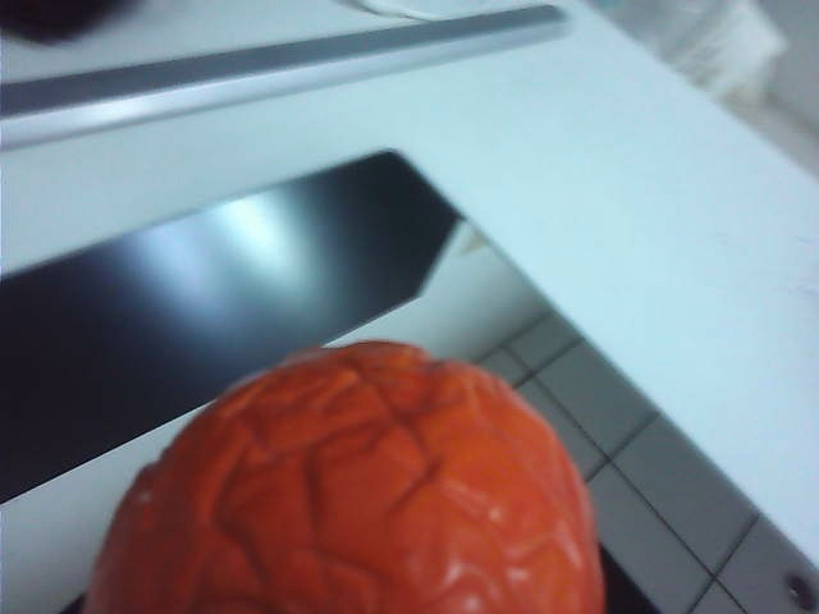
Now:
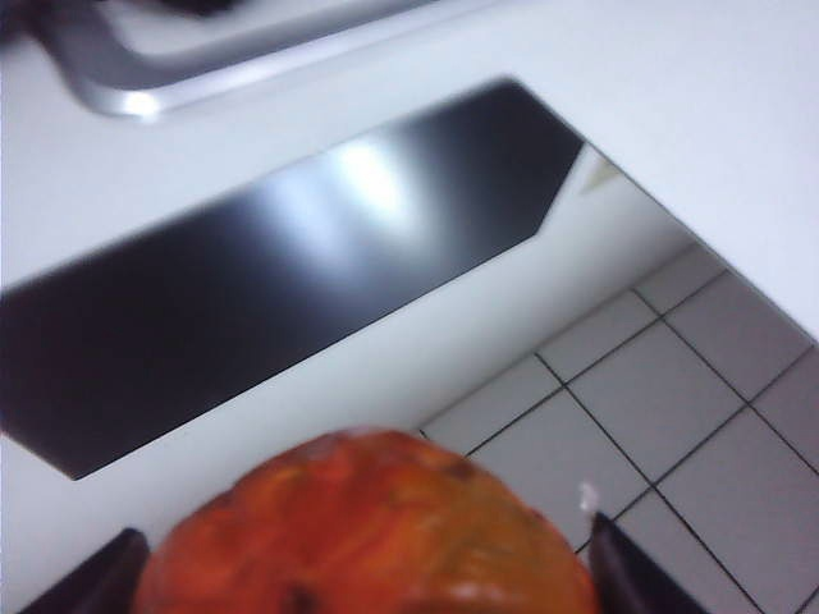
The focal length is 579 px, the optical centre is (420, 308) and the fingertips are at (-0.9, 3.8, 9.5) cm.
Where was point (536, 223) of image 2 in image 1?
[416, 283]
